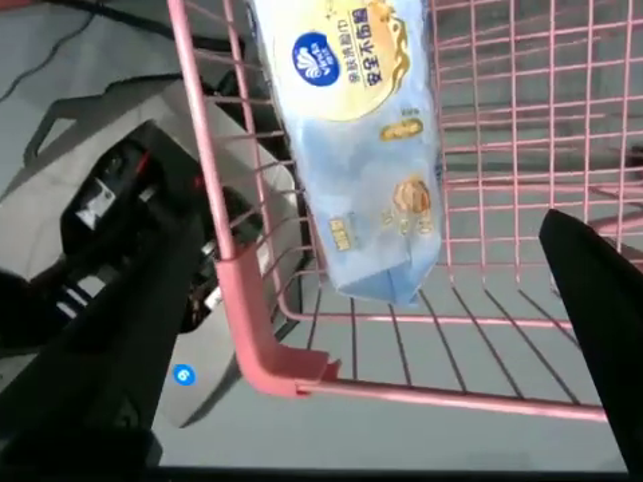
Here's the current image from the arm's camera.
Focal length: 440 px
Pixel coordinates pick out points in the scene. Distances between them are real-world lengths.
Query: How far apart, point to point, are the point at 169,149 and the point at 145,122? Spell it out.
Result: six centimetres
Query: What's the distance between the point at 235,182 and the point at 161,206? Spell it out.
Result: fifteen centimetres
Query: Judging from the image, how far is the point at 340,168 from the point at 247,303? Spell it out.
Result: eight centimetres
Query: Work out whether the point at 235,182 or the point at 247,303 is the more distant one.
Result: the point at 235,182
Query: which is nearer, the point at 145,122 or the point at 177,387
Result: the point at 145,122
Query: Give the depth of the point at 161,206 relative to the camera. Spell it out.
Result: eighty-one centimetres
